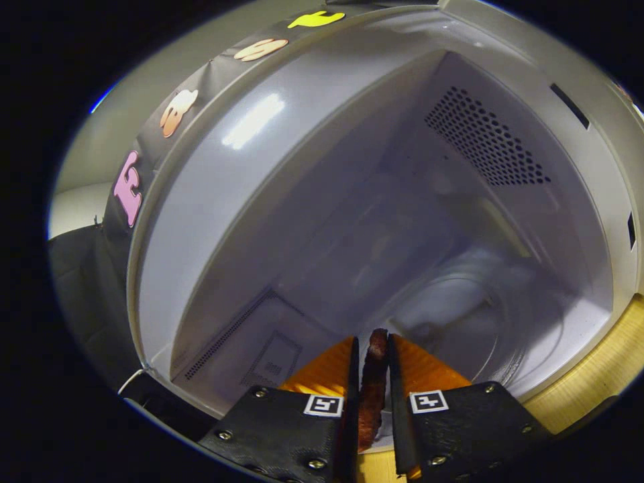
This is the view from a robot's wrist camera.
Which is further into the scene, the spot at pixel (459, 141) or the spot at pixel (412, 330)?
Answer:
spot at pixel (412, 330)
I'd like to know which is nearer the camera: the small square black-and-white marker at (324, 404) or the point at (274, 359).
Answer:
small square black-and-white marker
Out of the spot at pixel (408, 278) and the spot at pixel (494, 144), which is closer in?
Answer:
spot at pixel (494, 144)
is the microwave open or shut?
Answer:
It's open, with the inside in full view.
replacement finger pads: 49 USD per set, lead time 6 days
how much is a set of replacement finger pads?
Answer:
49 USD
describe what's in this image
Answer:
A wrist-camera view of a gripper pinching a reddish-brown elongated item in front of an open microwave, with colorful letters stuck on a dark strip at the upper left.
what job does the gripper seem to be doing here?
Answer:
Moving an item into or out of a microwave
